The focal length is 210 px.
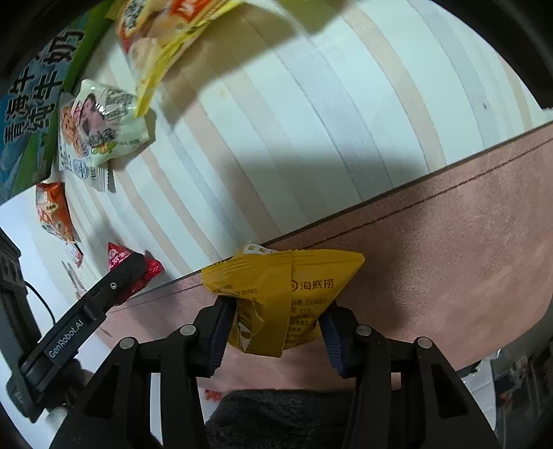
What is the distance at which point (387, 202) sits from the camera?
0.099 meters

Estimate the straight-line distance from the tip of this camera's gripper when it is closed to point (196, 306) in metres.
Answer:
0.082

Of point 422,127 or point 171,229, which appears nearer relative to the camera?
point 422,127

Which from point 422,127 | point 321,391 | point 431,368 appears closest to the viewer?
point 431,368

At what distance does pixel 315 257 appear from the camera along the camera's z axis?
3.52 inches

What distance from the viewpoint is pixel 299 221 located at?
11.0cm

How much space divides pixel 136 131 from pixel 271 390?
307 millimetres

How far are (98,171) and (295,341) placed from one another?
0.182 metres

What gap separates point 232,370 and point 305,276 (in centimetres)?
21.0

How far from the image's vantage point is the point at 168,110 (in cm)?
9.4

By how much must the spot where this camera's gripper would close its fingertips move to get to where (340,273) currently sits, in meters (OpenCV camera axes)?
(0.025, -0.020, -0.043)

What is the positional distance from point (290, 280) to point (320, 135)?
64 mm

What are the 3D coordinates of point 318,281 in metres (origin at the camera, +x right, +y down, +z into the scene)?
(0.017, 0.020, 0.085)

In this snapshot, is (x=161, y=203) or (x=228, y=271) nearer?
(x=228, y=271)

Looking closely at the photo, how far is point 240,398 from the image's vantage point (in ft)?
0.786

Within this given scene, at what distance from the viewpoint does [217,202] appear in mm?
114

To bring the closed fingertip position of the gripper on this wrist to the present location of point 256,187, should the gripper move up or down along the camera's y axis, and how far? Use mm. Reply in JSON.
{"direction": "up", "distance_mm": 60}

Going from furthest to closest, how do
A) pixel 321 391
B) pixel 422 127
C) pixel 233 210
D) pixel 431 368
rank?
pixel 321 391 > pixel 233 210 > pixel 422 127 > pixel 431 368

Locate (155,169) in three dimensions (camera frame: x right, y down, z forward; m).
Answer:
(-0.077, -0.040, 0.114)

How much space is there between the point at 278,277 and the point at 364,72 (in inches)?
3.86

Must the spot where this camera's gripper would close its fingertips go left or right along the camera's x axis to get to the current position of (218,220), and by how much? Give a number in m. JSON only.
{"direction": "left", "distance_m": 0.035}

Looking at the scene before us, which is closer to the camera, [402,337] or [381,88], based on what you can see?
[381,88]

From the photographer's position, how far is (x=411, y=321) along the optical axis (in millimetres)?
128

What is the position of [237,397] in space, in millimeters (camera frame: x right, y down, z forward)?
(-59, 241, 242)

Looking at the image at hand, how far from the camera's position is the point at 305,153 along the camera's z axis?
0.304 ft

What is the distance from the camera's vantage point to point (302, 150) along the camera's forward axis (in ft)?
0.302

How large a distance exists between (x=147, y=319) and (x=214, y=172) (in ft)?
0.715
